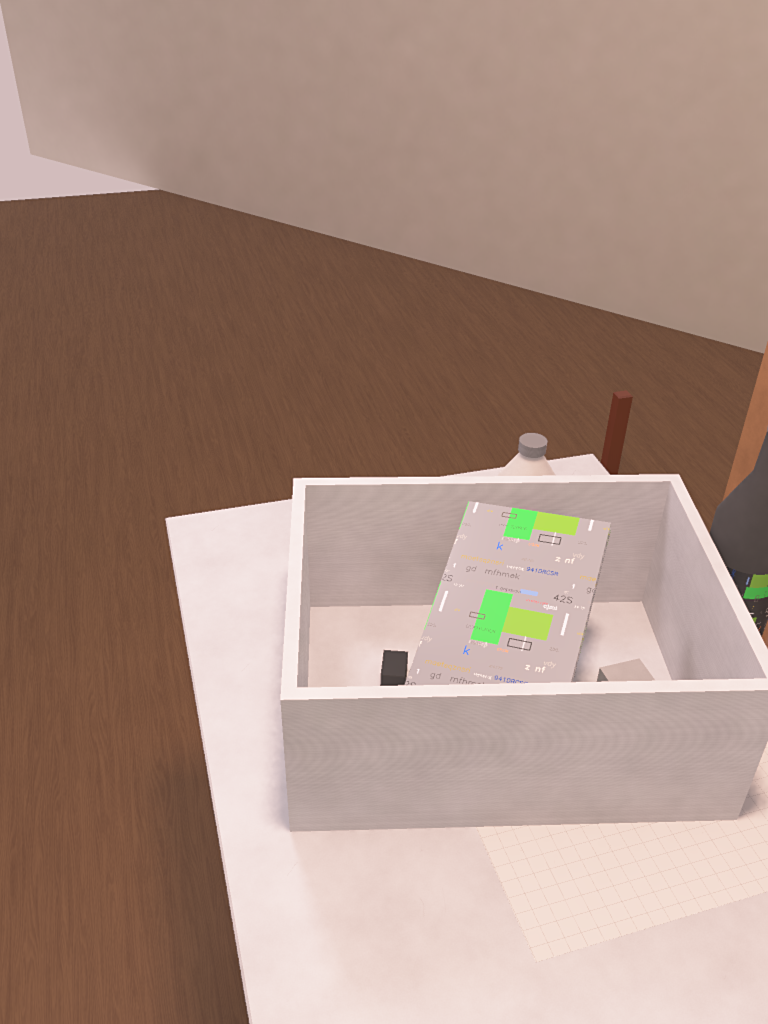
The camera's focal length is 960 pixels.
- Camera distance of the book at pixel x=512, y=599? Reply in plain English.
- The camera is separated from the book at pixel x=512, y=599 by 34.9 inches.
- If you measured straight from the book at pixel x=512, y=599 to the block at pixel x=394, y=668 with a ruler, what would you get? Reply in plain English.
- Measured in 3D, the distance from the book at pixel x=512, y=599 to the block at pixel x=394, y=668 is 6.0 inches.
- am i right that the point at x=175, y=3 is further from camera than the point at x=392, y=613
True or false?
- true
